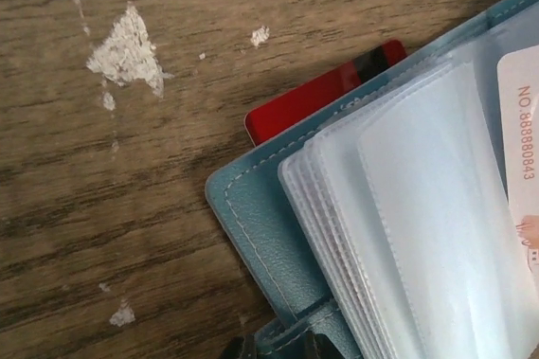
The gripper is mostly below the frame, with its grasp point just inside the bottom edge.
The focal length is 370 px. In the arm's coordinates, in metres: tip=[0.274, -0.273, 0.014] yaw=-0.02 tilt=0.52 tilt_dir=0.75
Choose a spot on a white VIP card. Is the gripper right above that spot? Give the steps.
White VIP card: pixel (537, 76)
Spot straight below the gripper: (279, 357)
Gap right in the image ≈ 0.068 m
Gap up in the image ≈ 0.071 m
Image right, in the arm's axes = (cos(yaw), sin(yaw)) = (cos(-0.02), sin(-0.02)) = (1.000, -0.020)
Image up, in the arm's axes = (-sin(yaw), cos(yaw)) = (0.020, 1.000)
Move = gap right × image right + gap up × image up = 0.068 × (1.000, -0.020) + 0.071 × (0.020, 1.000) = (0.069, 0.070) m
Goal = tip + move = (0.274, -0.273) + (0.069, 0.070) = (0.343, -0.203) m
Distance to move = √(0.069² + 0.070²) = 0.098 m
Lined up (within 0.02 m)? 0.098 ≥ 0.02, so no
